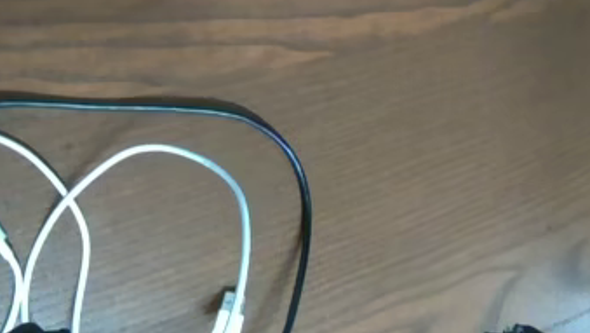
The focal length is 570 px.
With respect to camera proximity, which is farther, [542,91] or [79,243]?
[542,91]

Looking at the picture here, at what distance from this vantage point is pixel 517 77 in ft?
1.374

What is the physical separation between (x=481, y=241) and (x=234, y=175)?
188 millimetres

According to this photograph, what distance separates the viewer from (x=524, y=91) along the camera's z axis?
42.1cm

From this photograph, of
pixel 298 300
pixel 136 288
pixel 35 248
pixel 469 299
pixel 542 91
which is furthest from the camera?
pixel 542 91

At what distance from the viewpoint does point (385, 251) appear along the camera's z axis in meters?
0.356

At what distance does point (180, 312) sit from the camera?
0.959ft

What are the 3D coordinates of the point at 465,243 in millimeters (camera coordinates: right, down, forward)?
(115, 52, 388)

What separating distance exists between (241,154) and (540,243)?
0.245 metres

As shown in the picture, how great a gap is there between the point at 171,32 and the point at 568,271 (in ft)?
1.117

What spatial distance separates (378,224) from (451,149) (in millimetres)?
78

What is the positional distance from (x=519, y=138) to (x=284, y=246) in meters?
0.205

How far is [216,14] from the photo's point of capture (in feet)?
1.014

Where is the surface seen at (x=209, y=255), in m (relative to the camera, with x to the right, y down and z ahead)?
(-0.046, 0.047, 0.301)

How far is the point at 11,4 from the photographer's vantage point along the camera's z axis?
0.855 feet

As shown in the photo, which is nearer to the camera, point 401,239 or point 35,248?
point 35,248

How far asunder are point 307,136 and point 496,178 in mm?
155

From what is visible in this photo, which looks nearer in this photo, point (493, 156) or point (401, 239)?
point (401, 239)

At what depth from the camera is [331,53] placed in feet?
1.127

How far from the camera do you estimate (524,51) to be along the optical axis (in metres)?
0.423

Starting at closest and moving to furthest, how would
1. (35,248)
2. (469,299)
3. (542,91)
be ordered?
(35,248), (469,299), (542,91)

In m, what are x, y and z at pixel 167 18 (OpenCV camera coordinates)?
(-0.067, -0.078, 0.296)

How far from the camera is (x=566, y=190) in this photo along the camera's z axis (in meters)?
0.438
